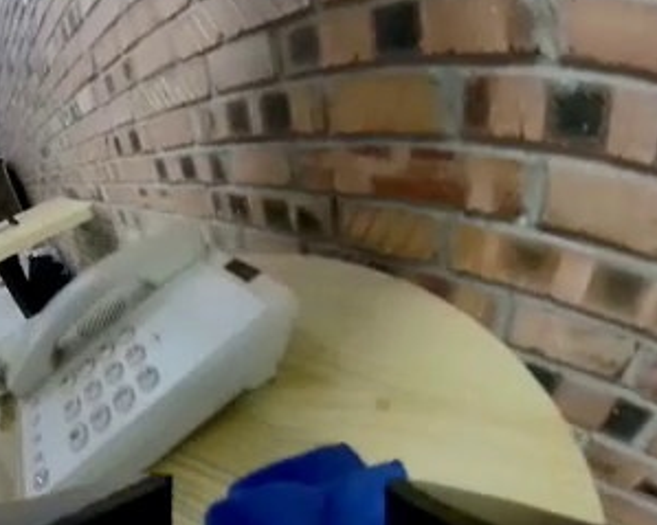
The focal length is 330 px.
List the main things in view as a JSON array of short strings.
["white desk phone", "light wooden table", "blue cloth-like item", "brick wall", "dark gripper parts"]
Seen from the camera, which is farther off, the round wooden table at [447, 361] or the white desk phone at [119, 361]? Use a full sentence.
Looking at the round wooden table at [447, 361] and the white desk phone at [119, 361], the one further back is the round wooden table.
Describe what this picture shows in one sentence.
A white corded desk phone sits on a light wooden table with a rounded edge beside a brick wall, with a crumpled blue item between dark gripper parts at the bottom of the view.
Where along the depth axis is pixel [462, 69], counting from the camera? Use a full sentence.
In this image, the depth of pixel [462, 69] is roughly 9.6 in.
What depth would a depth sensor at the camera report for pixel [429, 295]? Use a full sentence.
From the viewpoint of this photo, pixel [429, 295] is 12.5 in away.
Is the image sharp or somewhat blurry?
Somewhat blurry
